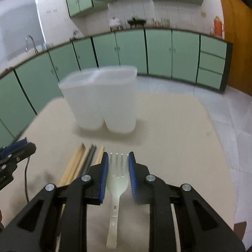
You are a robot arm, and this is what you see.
Question: quick q: the white plastic fork at (x=116, y=186) under 0.2 meters from the cam? Reply YES or NO.
Answer: YES

Question: quick q: pixel (x=53, y=83) under 2 meters from the cam? Reply YES or NO.
Answer: YES

Question: quick q: pixel (x=72, y=51) under 0.5 meters from the cam? Reply YES or NO.
Answer: NO

